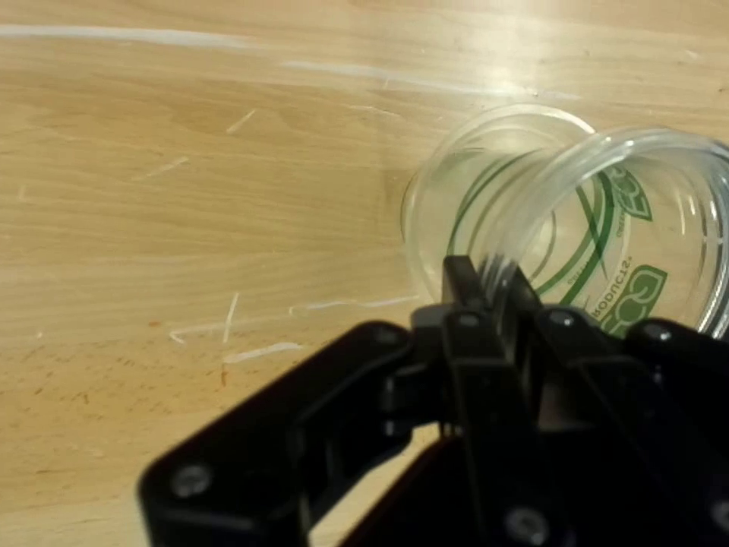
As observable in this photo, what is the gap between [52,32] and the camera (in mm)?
266

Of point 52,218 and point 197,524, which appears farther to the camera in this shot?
point 52,218

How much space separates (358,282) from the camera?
0.309 m

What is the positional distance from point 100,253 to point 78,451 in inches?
4.03

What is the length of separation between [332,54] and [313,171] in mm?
61

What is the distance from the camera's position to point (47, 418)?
0.939ft

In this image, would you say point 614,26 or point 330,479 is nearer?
point 330,479

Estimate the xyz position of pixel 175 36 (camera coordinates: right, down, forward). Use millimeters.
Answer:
(-91, -115, 276)

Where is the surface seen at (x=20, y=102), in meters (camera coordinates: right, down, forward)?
(-0.158, -0.079, 0.267)

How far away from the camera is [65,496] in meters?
0.294

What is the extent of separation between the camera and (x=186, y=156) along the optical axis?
28.3cm

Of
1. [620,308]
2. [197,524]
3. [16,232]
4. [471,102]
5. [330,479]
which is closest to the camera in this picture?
[197,524]

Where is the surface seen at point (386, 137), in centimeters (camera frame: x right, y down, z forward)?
(1.2, -7.3, 30.1)

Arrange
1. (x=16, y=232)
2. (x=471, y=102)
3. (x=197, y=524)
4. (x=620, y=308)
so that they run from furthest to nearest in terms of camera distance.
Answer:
(x=471, y=102) → (x=16, y=232) → (x=620, y=308) → (x=197, y=524)

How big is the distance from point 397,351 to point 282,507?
4.2 centimetres

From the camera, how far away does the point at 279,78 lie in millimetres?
287

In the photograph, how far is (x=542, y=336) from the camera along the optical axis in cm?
12.2

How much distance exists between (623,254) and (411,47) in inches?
6.44

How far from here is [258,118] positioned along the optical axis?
0.943 ft

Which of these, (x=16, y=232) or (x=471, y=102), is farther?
(x=471, y=102)

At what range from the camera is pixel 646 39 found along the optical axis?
32.4cm

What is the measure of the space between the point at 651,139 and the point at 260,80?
194 mm

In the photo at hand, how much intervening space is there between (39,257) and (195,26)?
0.135m
